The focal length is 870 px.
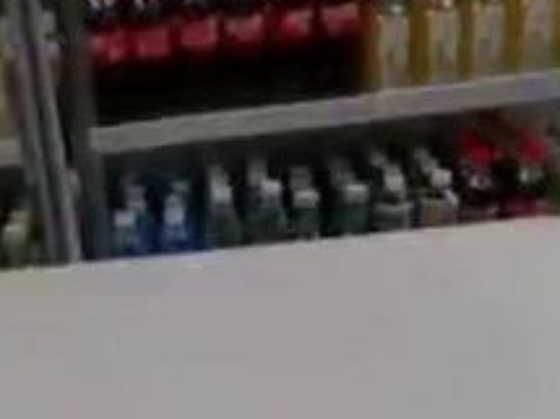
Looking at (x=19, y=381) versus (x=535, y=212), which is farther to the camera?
(x=535, y=212)

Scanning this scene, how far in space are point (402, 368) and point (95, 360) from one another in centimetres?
18.9

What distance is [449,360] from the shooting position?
0.514 meters

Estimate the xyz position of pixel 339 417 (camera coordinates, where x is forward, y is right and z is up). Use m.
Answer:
(0.461, 0.032, -0.112)

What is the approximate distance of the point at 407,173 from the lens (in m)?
1.547

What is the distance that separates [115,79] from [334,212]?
0.412 metres

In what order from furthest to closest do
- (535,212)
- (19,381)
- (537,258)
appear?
(535,212) → (537,258) → (19,381)

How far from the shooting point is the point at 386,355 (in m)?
0.524

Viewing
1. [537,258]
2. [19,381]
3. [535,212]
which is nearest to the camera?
[19,381]

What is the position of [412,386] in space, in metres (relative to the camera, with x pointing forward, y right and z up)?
(0.487, 0.073, -0.100)

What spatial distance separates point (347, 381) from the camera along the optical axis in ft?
1.627

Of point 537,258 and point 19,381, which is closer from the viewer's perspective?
point 19,381

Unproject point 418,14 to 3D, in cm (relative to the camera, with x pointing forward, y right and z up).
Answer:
(138.6, 20.1, 28.7)

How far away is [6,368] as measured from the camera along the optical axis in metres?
0.530

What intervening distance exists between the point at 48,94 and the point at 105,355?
784mm

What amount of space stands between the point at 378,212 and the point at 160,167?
0.421m

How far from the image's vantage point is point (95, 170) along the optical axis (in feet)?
4.539

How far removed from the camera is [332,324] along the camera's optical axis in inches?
22.22

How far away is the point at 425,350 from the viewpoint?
52.5cm

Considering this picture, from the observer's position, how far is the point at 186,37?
136.3 cm

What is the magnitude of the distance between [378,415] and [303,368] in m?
0.067

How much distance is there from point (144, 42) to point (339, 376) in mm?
954
